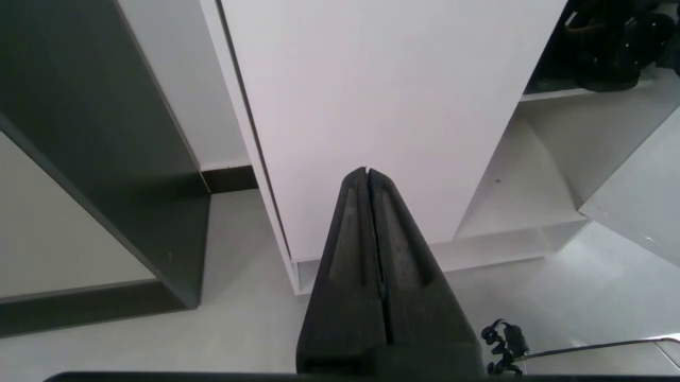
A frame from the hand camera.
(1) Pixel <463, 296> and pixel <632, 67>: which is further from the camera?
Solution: Pixel <463, 296>.
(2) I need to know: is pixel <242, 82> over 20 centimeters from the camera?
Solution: Yep.
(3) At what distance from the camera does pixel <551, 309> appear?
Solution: 59.2 centimeters.
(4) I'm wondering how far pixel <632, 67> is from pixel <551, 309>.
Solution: 40.2 centimeters.
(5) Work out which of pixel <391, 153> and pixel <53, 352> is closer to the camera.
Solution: Pixel <391, 153>.
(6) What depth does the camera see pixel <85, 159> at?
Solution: 34.1 centimeters.
